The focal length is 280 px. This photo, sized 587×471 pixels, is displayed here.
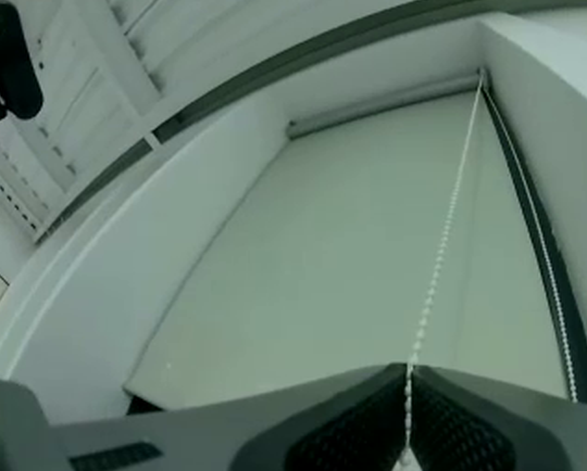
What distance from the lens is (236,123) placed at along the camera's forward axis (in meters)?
0.964

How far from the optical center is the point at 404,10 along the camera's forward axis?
3.028 feet

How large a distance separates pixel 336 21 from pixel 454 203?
91.5 centimetres

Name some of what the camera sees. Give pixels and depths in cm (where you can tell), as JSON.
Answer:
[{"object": "roller blind", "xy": [350, 245], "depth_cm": 50.3}, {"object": "bead chain", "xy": [449, 230]}]

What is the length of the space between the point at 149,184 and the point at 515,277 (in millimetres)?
795

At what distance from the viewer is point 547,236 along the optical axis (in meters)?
0.287

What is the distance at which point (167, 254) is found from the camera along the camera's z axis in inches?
28.79

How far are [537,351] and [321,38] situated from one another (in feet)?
4.735

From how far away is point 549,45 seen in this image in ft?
0.805

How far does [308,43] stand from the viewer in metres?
1.221

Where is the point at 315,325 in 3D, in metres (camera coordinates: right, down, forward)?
(0.029, 0.135, 0.424)

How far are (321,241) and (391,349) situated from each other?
0.907 feet

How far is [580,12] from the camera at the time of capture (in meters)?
0.447

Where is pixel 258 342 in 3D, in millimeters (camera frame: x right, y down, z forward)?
(-63, 171, 467)

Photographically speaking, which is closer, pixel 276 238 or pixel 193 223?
pixel 276 238

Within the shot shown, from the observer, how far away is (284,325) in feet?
1.514

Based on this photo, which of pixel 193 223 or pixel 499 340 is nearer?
pixel 499 340

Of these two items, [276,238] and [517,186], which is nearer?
[517,186]
